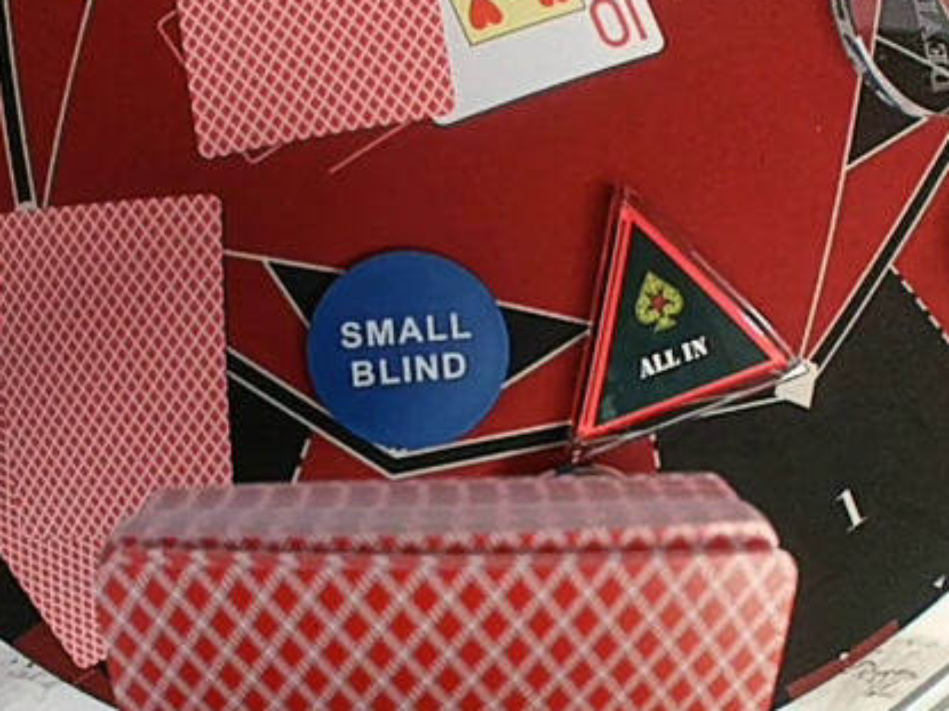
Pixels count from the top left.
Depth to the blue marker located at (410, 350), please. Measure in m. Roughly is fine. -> 0.18 metres.
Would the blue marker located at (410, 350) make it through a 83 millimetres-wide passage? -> yes
